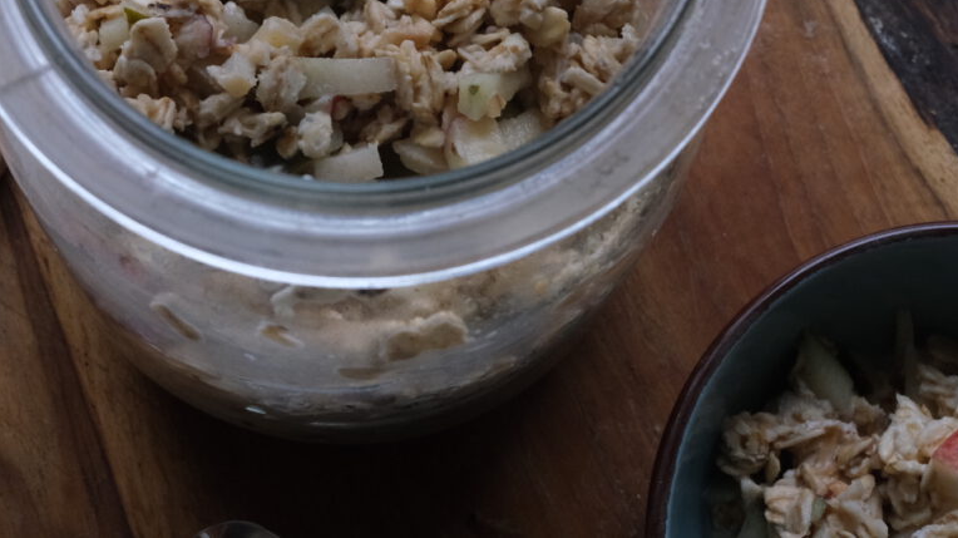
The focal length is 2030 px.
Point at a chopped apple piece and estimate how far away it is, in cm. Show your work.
Pixel: (346, 75)
Opposite edges: (301, 72), (396, 75)
Span in pixels = √((396 − 301)² + (75 − 72)²) = 95 px
Real span ≈ 1.4 cm
Distance = focal length × real span / span in pixels = 2030 × 1.4 / 95 = 29.9 cm
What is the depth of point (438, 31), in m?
0.310
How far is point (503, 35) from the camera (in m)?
0.308
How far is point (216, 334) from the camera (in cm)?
29.2
